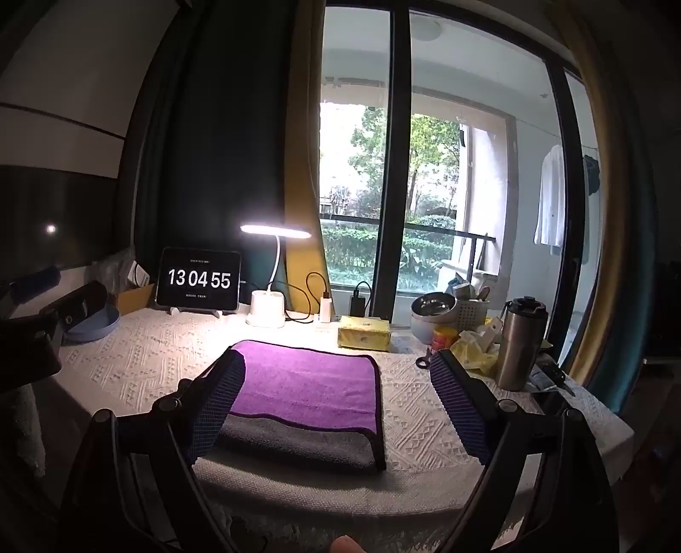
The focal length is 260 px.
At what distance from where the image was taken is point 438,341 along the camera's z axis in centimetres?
54.8

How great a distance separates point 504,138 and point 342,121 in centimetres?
166.6

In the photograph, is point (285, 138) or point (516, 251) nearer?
point (285, 138)

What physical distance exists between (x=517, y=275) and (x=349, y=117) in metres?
2.068

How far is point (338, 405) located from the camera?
1.196 feet

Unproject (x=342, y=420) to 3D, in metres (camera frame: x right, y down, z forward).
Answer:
(0.008, 0.200, 0.329)

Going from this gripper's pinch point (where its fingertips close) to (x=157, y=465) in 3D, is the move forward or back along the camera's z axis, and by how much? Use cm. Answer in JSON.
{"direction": "back", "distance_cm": 8.6}

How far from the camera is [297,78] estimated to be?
1.881ft

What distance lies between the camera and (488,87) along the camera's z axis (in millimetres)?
1788

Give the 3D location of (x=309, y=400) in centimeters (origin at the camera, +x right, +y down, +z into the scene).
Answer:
(-4.2, 18.8, 36.8)

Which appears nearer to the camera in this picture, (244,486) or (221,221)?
(244,486)

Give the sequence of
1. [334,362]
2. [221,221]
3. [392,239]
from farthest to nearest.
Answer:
[392,239] > [221,221] > [334,362]

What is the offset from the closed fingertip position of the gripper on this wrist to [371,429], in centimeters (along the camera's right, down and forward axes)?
(4.6, 16.9, 18.3)

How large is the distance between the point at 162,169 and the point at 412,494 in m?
1.003

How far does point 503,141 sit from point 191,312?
284.0cm

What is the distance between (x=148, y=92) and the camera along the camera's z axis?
21.63 inches

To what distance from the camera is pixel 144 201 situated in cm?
64.8

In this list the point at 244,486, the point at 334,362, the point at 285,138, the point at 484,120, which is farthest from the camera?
the point at 484,120

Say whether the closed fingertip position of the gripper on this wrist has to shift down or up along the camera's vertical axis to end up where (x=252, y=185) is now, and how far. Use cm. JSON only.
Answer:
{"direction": "up", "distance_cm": 29.9}

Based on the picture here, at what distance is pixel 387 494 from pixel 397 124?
0.935 m

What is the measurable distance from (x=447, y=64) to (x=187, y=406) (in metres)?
2.999

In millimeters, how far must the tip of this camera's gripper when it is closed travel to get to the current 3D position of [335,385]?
326

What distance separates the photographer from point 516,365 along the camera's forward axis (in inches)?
14.96

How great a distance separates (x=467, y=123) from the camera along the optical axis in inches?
80.67

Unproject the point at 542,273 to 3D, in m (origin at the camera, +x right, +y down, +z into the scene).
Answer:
(2.072, -0.044, 2.040)

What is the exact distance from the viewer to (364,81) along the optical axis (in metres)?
1.679

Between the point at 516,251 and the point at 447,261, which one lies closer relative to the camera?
the point at 516,251
